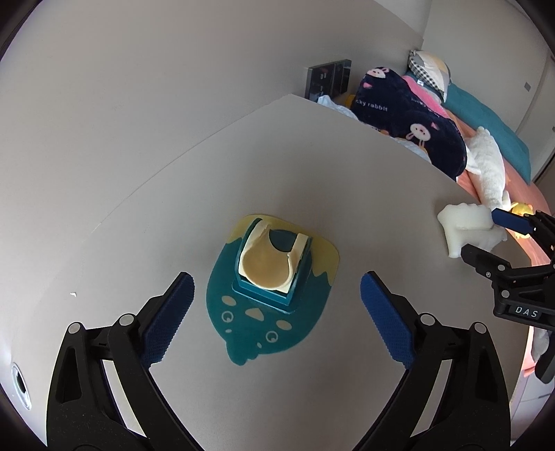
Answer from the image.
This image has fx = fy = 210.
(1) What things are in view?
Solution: A small teal and tan object on a teal mat, a grey table, black gripper fingers, a white object, and a pile of colourful fabrics
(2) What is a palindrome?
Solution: It is a word or phrase that reads the same forwards and backwards.
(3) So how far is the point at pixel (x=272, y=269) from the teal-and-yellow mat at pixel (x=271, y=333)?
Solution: 52 mm
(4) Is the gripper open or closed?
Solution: Open
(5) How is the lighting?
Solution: The scene is evenly lit with soft light and no harsh shadows.
